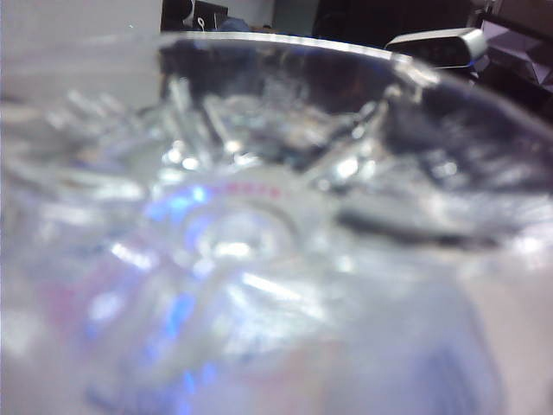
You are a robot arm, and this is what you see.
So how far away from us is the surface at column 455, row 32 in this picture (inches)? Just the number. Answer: 12.0
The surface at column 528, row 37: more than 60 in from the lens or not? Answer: No.
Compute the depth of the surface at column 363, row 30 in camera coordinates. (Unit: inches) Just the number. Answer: 41.7
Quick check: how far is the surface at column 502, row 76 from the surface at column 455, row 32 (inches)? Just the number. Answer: 2.9
